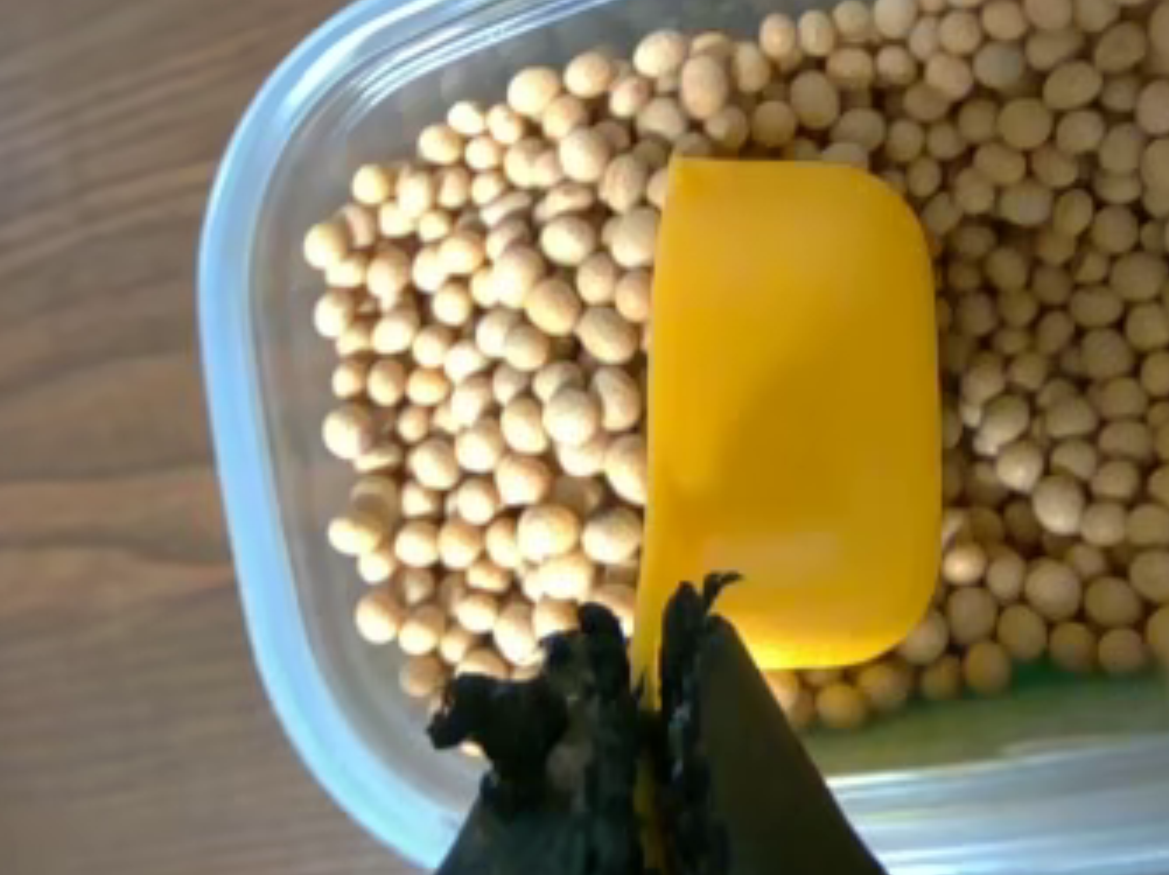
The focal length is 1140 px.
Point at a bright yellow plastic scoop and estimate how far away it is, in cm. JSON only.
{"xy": [792, 316], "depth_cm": 13.1}
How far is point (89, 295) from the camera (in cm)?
25.2
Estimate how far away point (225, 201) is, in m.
0.153
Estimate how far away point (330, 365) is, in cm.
16.1
